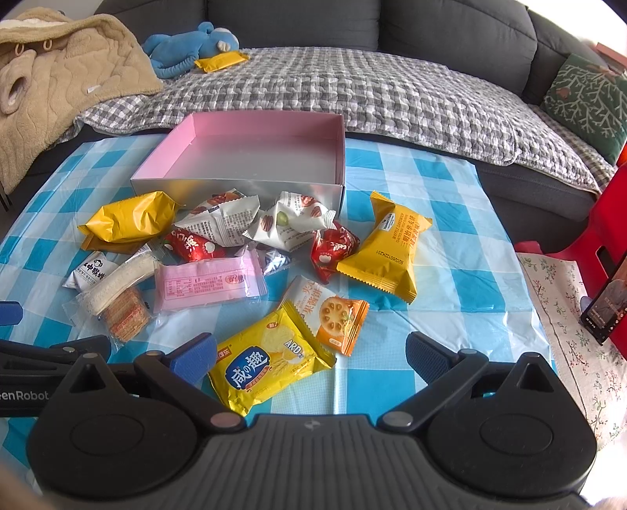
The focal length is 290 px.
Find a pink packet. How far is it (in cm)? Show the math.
Location: (212, 280)
Opposite edges: (204, 259), (211, 303)
Span in the image = √((211 - 204)² + (303 - 259)²) = 45 px
Actual span ≈ 3.6 cm
Depth = focal length · actual span / span in the image = 290 · 3.6 / 45 = 23.2 cm
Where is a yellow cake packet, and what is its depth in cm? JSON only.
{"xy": [138, 218], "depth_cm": 25.5}
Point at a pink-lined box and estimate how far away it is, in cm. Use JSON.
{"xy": [264, 153], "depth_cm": 40.3}
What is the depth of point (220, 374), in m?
0.188
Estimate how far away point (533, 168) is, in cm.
44.1
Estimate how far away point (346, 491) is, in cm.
3.7
